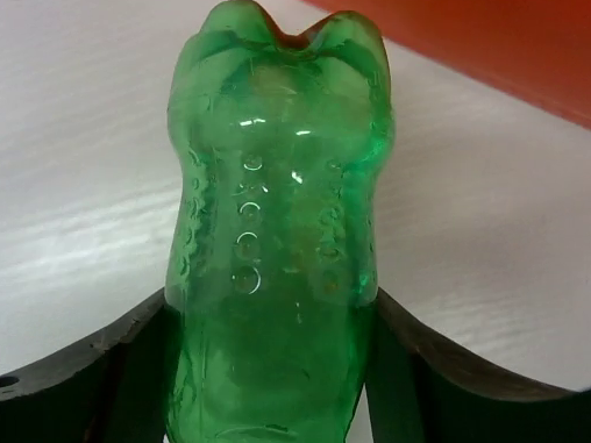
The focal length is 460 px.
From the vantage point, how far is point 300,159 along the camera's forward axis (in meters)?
0.11

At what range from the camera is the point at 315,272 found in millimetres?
109

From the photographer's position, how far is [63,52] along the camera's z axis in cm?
16.9

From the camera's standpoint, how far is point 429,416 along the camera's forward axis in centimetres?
6.9

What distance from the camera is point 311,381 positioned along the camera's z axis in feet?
0.35

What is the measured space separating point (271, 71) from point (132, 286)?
4.02 inches

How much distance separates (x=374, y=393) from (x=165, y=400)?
51 millimetres

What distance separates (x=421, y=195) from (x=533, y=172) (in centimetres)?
4.3

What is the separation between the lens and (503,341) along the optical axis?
173 mm

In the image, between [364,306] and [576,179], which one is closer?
[364,306]

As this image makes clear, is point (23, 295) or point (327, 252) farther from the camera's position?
point (23, 295)

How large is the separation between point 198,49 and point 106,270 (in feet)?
0.31

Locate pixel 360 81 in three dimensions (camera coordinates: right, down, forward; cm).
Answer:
(1.6, -3.4, 11.3)

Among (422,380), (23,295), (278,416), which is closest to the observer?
(422,380)

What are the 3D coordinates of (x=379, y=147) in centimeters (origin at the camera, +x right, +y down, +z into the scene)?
(2.1, -1.8, 11.5)

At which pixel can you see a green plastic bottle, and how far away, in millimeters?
(270, 256), 107 millimeters

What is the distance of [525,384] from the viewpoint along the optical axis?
0.07 metres

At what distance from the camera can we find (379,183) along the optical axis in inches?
6.76
